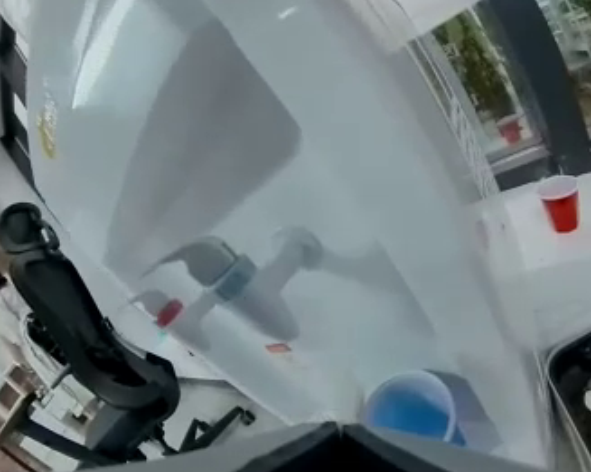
<question>Compute the depth of the spot at pixel 411,210 in camera coordinates. (Unit: cm)</question>
<answer>7.9</answer>
<question>Point to a red cup, then give the depth in cm.</question>
<answer>561,205, 32.2 cm</answer>
<question>How long would a straight line from the spot at pixel 546,111 to the spot at pixel 367,100 be? (Unit: cm)</question>
<answer>60.2</answer>
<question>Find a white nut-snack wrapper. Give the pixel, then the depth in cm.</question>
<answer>White nut-snack wrapper not visible.</answer>
